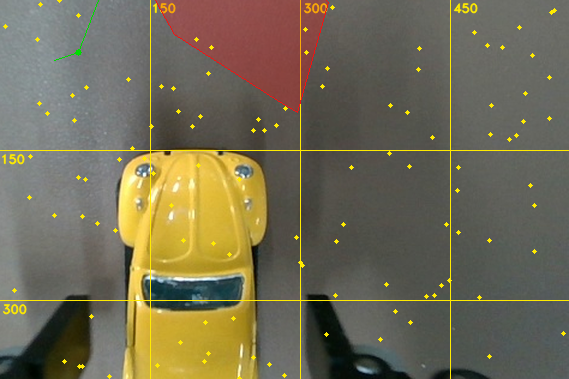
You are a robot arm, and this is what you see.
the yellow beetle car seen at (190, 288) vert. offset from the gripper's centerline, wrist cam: up: 2.2 cm
